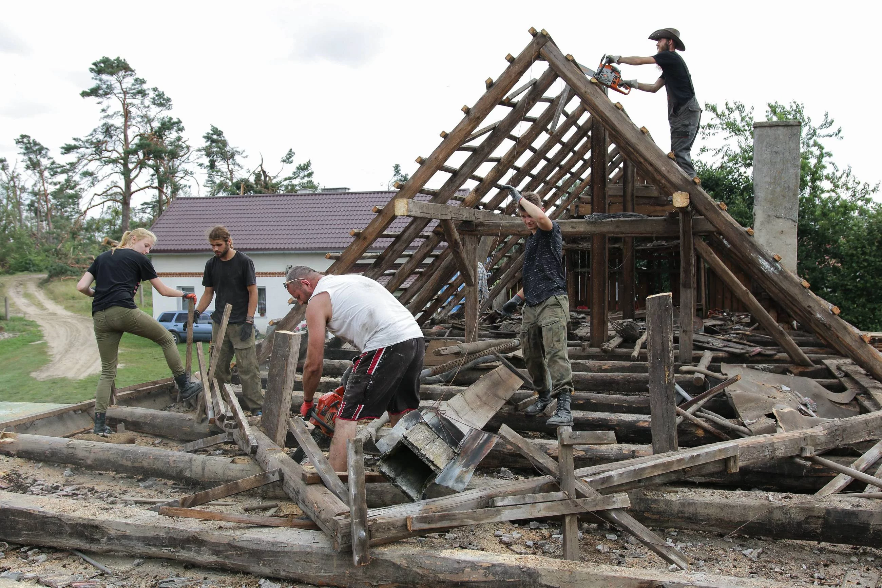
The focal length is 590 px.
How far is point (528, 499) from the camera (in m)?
2.93
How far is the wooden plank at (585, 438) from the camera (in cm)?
292.0
